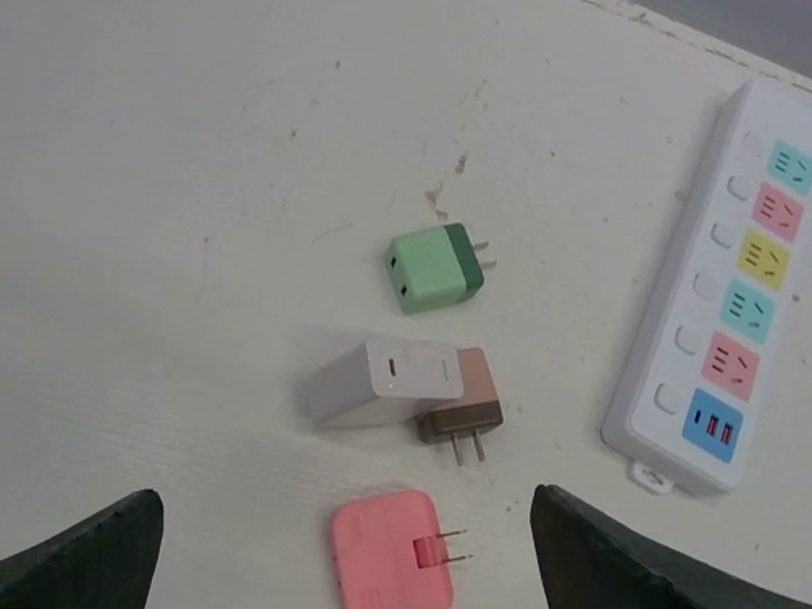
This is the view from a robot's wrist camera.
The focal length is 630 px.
### Determine whether the light blue socket block at x=712, y=427 is wider than 0.019 m.
yes

### What's the camera's distance to the light blue socket block at x=712, y=427 in m?
0.357

